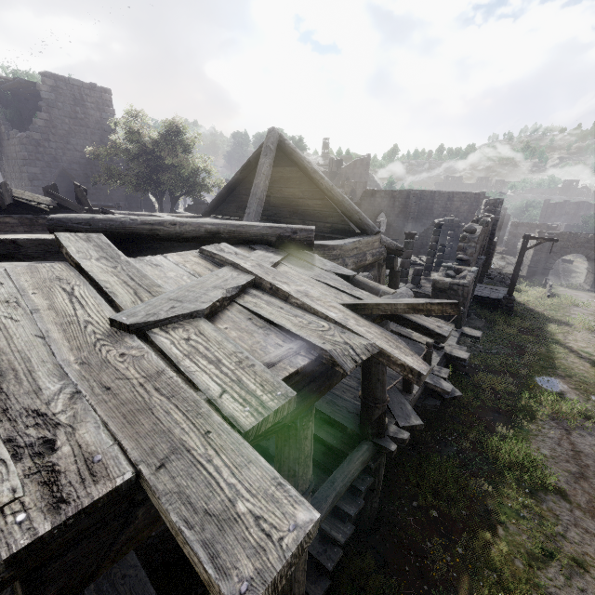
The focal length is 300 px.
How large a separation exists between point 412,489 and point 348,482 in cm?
330

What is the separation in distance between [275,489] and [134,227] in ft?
17.1

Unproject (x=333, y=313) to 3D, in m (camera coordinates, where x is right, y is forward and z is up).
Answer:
(0.38, 3.15, -0.17)

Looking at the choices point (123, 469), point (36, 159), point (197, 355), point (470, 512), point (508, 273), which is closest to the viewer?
point (123, 469)

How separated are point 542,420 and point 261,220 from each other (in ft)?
37.4

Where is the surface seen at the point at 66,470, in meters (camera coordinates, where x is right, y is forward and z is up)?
(-1.05, 1.35, -0.78)

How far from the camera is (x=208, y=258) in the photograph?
163 inches

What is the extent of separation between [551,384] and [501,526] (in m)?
7.09

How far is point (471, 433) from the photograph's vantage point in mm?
8352

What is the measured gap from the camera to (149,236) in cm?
534

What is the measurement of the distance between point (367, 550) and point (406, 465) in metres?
2.11

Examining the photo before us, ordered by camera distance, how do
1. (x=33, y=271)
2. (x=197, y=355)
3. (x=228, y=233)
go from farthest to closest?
(x=228, y=233) > (x=33, y=271) > (x=197, y=355)

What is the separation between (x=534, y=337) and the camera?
14.6 m

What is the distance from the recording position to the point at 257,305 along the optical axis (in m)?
3.09

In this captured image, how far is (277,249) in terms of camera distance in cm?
514

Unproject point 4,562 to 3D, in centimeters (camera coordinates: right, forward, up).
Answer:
(-104, 105, -94)

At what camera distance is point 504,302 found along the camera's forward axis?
690 inches

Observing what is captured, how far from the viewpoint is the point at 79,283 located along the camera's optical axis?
2742 mm

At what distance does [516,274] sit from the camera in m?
17.0

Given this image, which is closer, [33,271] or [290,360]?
[290,360]

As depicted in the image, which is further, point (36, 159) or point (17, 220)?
point (36, 159)

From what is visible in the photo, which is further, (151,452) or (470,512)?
(470,512)

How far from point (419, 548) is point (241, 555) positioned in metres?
6.28
